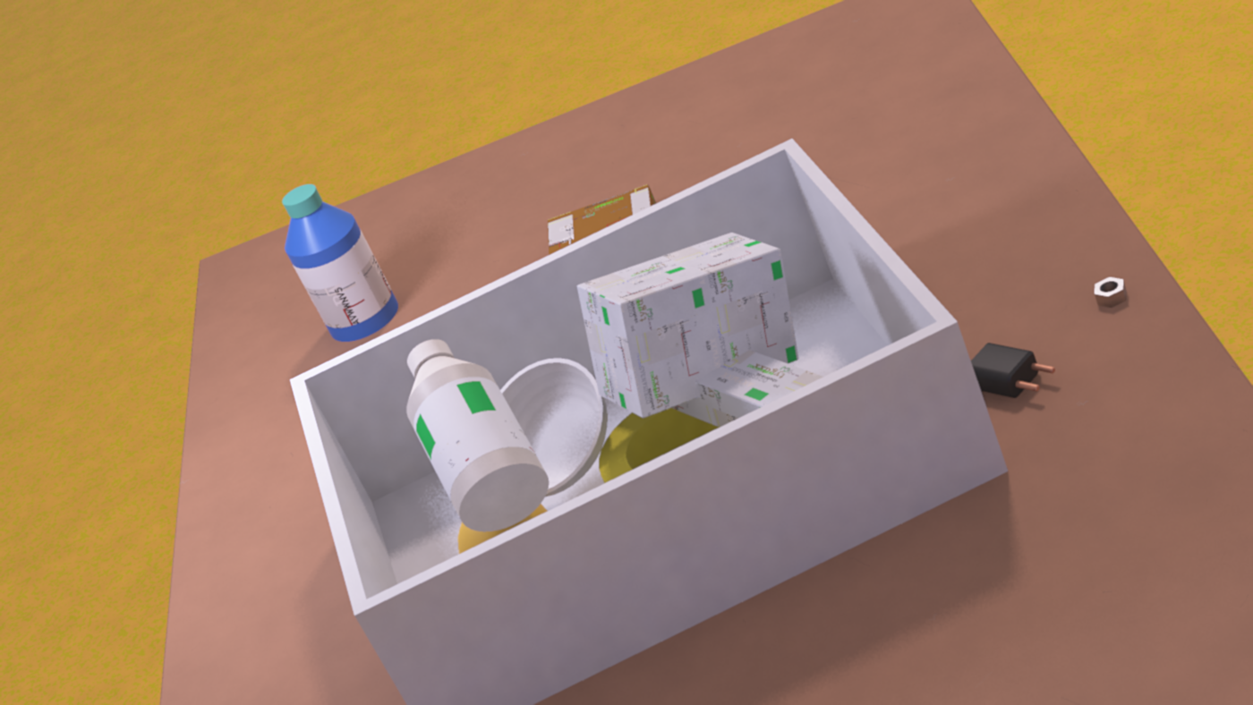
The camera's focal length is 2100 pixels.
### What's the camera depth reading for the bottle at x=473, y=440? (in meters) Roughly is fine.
1.3 m

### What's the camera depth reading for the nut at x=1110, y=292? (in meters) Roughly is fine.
1.4 m

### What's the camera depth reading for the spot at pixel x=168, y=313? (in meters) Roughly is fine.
3.6 m

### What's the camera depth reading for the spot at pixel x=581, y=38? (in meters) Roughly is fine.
3.9 m

